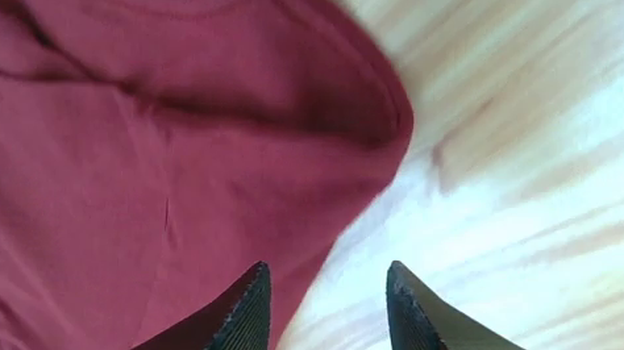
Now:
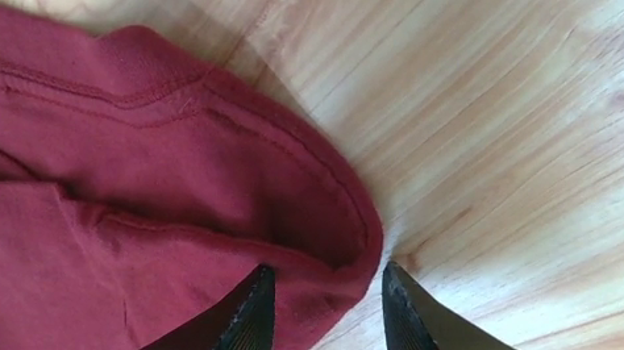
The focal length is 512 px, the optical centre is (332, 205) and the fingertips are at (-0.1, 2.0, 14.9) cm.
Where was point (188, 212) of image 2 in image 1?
[237, 102]
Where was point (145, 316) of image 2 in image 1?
[185, 215]
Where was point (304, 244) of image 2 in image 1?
[341, 129]
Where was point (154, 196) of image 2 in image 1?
[207, 86]
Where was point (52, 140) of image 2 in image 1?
[117, 40]
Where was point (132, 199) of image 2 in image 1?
[187, 90]
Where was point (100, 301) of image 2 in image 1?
[144, 202]
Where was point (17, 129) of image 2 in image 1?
[86, 29]
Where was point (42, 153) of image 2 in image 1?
[106, 54]
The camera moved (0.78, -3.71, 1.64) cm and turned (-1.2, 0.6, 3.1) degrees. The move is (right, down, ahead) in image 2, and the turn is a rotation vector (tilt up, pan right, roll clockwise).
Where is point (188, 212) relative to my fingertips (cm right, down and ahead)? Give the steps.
In image 1: (237, 102)
Lens distortion: small
Without the rotation = (237, 102) rotated by (1.2, -0.6, -3.1) degrees = (225, 96)
Parallax in y = 96 - 212 = -116 px
Pixels from centre = 96 - 205 = -109 px
Depth = (focal length · move down - pixels from centre · move ahead) / parallax = (512 · (-3.71) - (-109) · 1.64) / (-116) = (-1899.52 - (-178.76)) / (-116) = -1720.76 / (-116) = 14.8 cm
Right of the camera = (x - centre x) · depth / focal length = (188 - 332) · 14.8 / 512 = -4.2 cm
Down from the camera = (y - centre y) · depth / focal length = (212 - 205) · 14.8 / 512 = 0.2 cm
From the fingertips = (right, down, depth) - fingertips = (-4.2, 0.2, 14.8) - (-0.1, 2.0, 14.9) = (-4.1, -1.8, -0.1) cm
Between the fingers? maybe
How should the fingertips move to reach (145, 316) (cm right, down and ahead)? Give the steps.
In image 1: (185, 215)
Lens distortion: small
Without the rotation = (185, 215) rotated by (1.2, -0.6, -3.1) degrees = (180, 212)
Parallax in y = 212 - 316 = -104 px
Pixels from centre = 212 - 205 = 7 px
Depth = (focal length · move down - pixels from centre · move ahead) / parallax = (512 · (-3.71) - 7 · 1.64) / (-104) = (-1899.52 - 11.48) / (-104) = -1911 / (-104) = 18.4 cm
Right of the camera = (x - centre x) · depth / focal length = (145 - 332) · 18.4 / 512 = -6.7 cm
Down from the camera = (y - centre y) · depth / focal length = (316 - 205) · 18.4 / 512 = 4.0 cm
From the fingertips = (right, down, depth) - fingertips = (-6.7, 4.0, 18.4) - (-0.1, 2.0, 14.9) = (-6.6, 2.0, 3.5) cm
Between the fingers? no
